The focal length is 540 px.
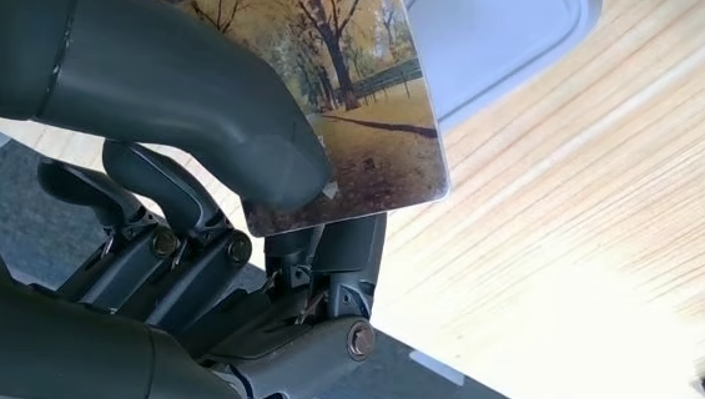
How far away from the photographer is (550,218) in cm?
22.3

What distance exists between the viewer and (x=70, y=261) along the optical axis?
3.894 ft

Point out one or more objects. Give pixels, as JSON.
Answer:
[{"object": "ID card", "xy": [345, 65]}]

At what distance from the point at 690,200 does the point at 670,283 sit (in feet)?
0.173

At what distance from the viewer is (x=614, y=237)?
9.13 inches

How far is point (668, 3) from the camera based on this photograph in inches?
6.59

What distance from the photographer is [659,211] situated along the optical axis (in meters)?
0.223

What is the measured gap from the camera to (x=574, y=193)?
215mm

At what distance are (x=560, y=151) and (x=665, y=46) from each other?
0.046 meters

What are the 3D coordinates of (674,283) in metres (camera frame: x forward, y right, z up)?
(0.253, 0.148, -0.039)

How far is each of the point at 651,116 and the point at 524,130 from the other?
43 mm

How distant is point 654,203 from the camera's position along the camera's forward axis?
220 millimetres

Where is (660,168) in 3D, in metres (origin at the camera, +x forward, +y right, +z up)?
(0.209, 0.116, 0.011)

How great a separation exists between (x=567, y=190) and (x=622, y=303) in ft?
0.281

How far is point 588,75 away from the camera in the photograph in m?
0.181
